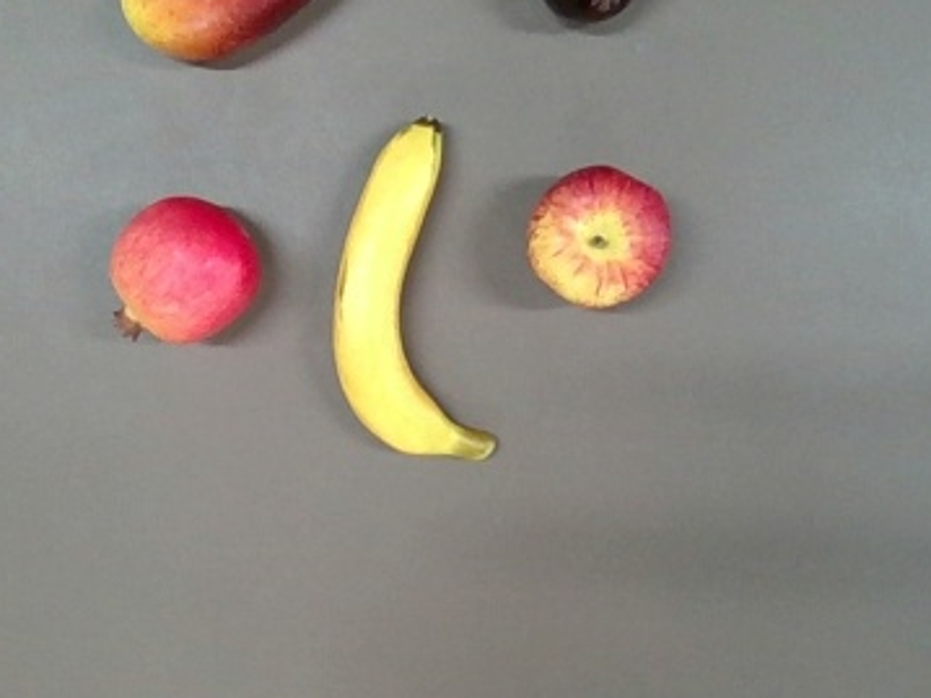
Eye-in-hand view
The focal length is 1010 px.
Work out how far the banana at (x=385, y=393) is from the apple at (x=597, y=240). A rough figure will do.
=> 0.14m
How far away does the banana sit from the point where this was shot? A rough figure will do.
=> 0.56m
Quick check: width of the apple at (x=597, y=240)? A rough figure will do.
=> 0.07m
